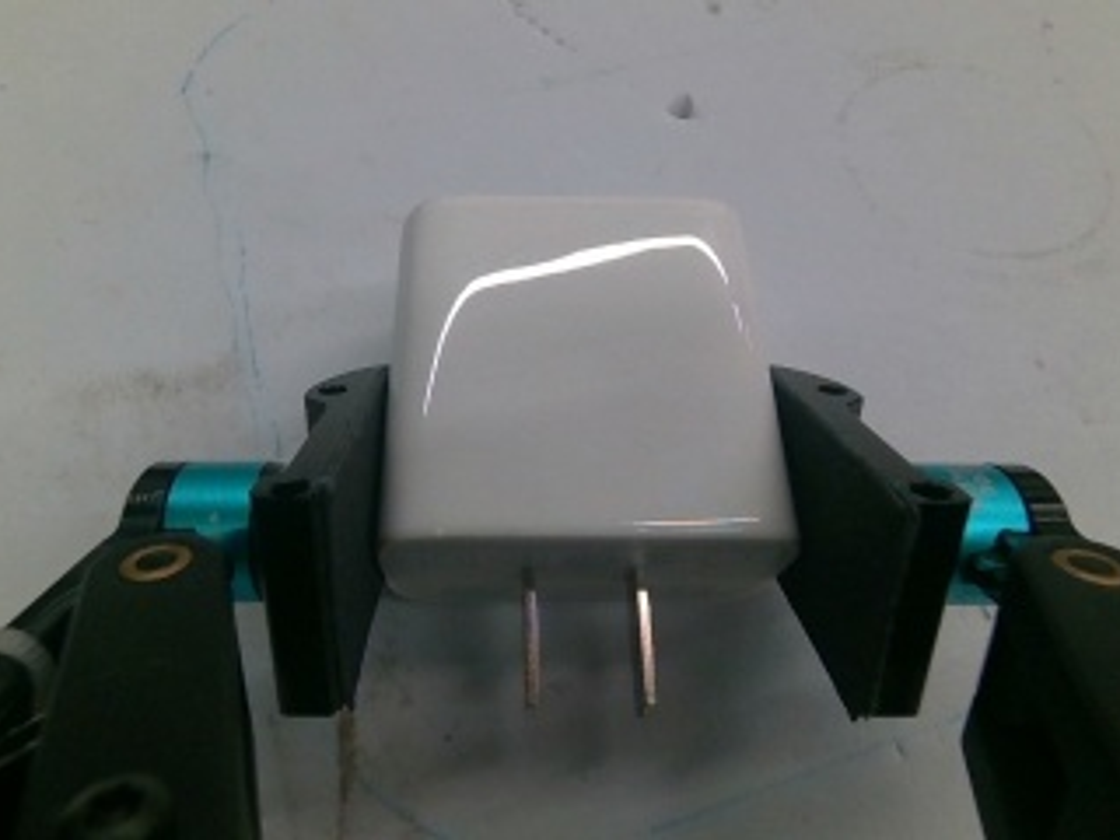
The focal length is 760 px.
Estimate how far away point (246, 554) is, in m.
0.076
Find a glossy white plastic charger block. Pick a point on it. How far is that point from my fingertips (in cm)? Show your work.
Where the fingertips would meet: pixel (572, 470), depth ≈ 11.4 cm
Glossy white plastic charger block: pixel (586, 463), depth ≈ 8.3 cm
Forward = object depth - fingertip depth = 8.3 - 11.4 = -3.1 cm
Right of the fingertips ≈ -0.1 cm
Down from the fingertips ≈ -0.3 cm
Total distance = √(forward² + right² + down²) = √((-3.1)² + (-0.1)² + (-0.3)²) = 3.1 cm
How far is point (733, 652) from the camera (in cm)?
10.1
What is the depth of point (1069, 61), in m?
0.157
